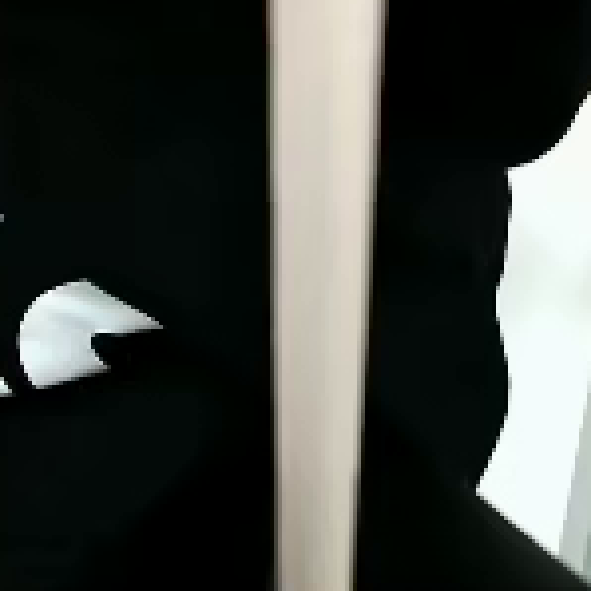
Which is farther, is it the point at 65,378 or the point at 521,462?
the point at 521,462

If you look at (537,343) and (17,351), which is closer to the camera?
(17,351)

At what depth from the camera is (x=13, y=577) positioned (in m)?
0.230

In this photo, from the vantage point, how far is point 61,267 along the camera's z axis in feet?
0.764

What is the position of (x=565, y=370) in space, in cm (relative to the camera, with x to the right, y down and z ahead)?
(10.0, 2.8, 35.3)

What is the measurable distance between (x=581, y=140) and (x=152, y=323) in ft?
0.636

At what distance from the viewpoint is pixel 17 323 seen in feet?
0.766

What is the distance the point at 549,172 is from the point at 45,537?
220mm

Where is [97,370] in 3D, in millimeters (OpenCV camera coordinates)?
(-49, 19, 238)

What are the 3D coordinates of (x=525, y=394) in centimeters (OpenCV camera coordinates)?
(8.4, 3.6, 34.9)

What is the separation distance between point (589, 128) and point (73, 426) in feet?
0.734

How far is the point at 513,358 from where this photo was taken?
34.7cm

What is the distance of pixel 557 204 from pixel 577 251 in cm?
1.9

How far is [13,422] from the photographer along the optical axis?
0.235 metres

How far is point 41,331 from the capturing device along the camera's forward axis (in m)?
0.233

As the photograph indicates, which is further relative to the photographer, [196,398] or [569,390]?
[569,390]

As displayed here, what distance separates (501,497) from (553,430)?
0.032 meters

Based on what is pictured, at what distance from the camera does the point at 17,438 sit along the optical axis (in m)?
0.234

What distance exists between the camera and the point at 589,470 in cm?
35.6

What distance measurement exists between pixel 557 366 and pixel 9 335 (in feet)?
0.672

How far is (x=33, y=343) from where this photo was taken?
23.4cm
